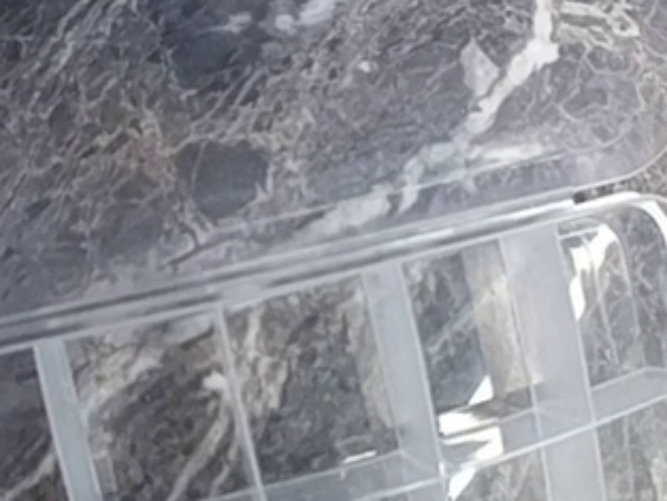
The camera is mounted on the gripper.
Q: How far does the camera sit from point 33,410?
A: It's roughly 11.7 cm from the lens.
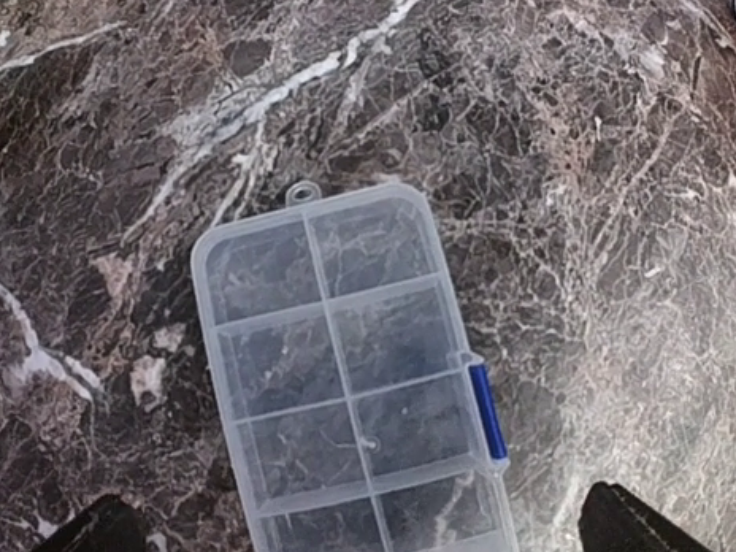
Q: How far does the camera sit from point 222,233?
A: It's roughly 15.2 cm from the lens.
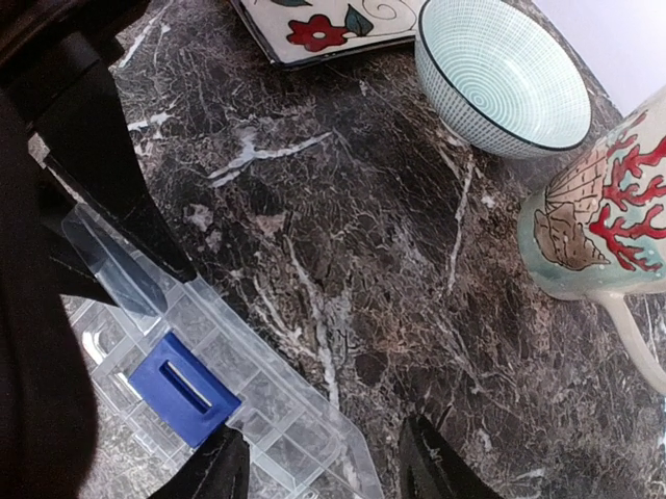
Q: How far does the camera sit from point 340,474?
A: It's roughly 14.9 cm from the lens.
